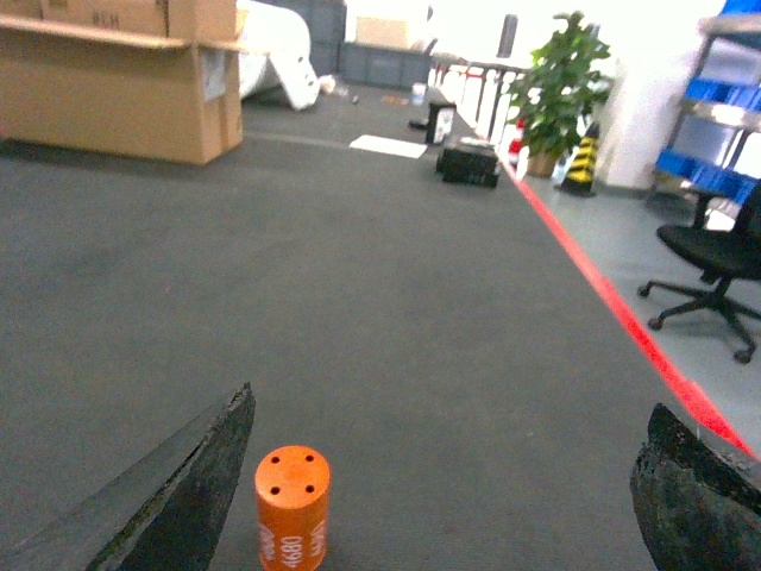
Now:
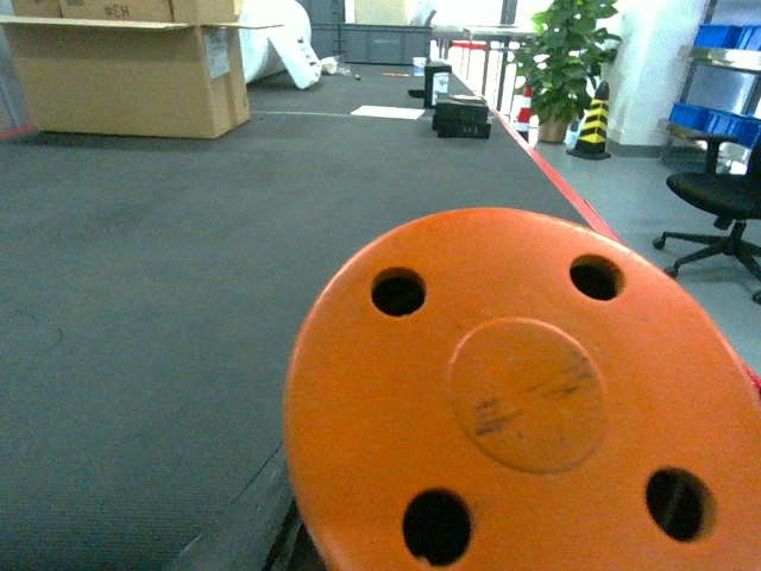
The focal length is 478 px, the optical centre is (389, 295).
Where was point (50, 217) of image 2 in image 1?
[2, 260]
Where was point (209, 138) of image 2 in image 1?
[198, 165]
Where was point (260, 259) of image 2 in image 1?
[250, 341]
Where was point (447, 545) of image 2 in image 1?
out of view
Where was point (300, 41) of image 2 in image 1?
[299, 59]
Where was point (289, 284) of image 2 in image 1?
[283, 382]
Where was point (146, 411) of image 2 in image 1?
out of view
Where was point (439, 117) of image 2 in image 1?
[446, 162]
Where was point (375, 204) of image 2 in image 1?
[379, 267]
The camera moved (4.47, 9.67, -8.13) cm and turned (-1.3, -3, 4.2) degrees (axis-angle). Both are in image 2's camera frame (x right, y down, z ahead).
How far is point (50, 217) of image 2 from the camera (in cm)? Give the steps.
Same point in image 1: (2, 260)
Lens distortion: small
With the camera's turn undone = (2, 260) rotated by (1.3, 3, -4.2) degrees = (40, 277)
Parallax in y = 277 - 217 = 60 px
Pixels from centre = 277 - 295 = -18 px
Depth = (focal length * move down - pixels from centre * move ahead) / parallax = (478 * 9.67 - (-18) * (-8.13)) / 60 = (4622.26 - 146.34) / 60 = 4475.92 / 60 = 74.6 cm
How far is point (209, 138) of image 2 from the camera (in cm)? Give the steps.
Same point in image 1: (198, 165)
Lens distortion: small
With the camera's turn undone = (198, 165) rotated by (1.3, 3, -4.2) degrees = (216, 169)
Parallax in y = 169 - 138 = 31 px
Pixels from centre = 169 - 295 = -126 px
Depth = (focal length * move down - pixels from centre * move ahead) / parallax = (478 * 9.67 - (-126) * (-8.13)) / 31 = (4622.26 - 1024.38) / 31 = 3597.88 / 31 = 116.1 cm
